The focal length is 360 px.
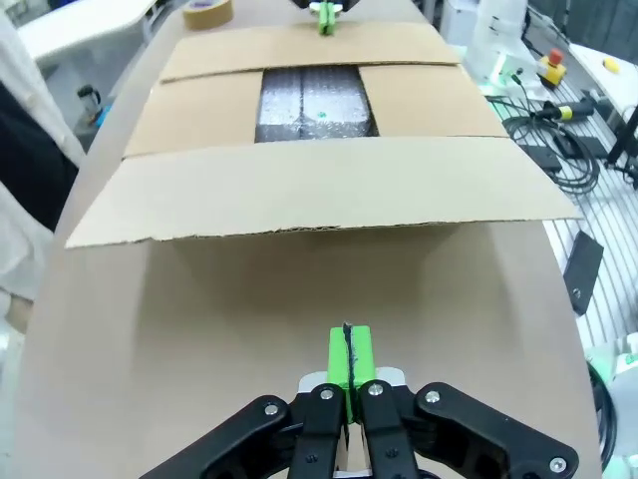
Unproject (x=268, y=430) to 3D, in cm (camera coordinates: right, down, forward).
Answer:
(-1.3, 5.1, 9.0)

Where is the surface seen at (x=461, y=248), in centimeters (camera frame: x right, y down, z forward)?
(14.8, 0.5, 35.3)

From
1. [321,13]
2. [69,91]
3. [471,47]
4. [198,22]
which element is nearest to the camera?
[321,13]

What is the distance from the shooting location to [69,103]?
2120 millimetres

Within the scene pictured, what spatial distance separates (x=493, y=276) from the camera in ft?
1.098

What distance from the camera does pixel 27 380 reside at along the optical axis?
0.278m

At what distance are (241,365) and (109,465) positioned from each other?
6.42 inches

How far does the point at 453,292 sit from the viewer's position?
1.076 ft

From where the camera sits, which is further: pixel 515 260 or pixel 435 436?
pixel 515 260

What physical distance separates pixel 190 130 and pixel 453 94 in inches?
10.09

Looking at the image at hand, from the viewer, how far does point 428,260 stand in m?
0.347

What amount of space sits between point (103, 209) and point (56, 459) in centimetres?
25.7

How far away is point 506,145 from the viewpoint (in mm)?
277

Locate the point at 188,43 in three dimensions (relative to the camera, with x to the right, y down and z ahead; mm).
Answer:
(-168, -261, 401)

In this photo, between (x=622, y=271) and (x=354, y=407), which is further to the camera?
(x=622, y=271)

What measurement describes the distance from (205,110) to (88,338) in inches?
10.11

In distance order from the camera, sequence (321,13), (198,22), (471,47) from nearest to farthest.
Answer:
(321,13)
(198,22)
(471,47)

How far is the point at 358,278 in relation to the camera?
0.339 m

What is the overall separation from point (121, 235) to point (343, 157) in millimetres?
161

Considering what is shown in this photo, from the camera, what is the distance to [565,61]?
2.331 metres

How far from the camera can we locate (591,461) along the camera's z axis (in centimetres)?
22.6

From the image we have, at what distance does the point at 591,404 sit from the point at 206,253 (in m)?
0.422

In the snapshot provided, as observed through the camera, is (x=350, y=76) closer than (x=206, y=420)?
No
